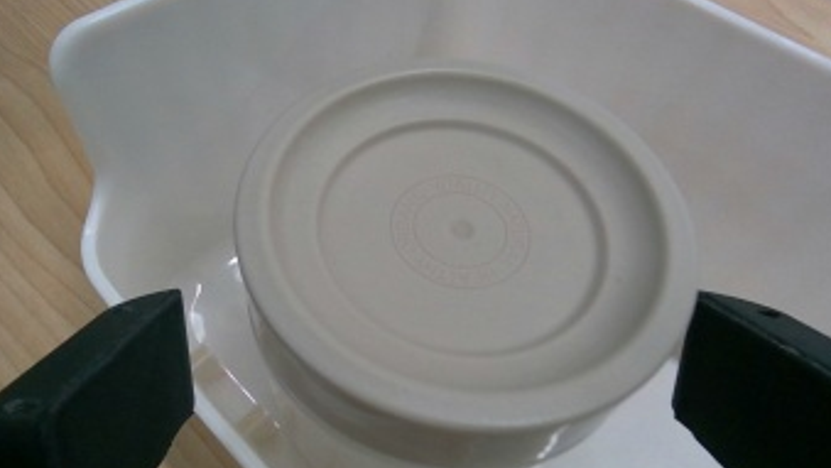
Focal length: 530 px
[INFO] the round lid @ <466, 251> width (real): 7.5 centimeters
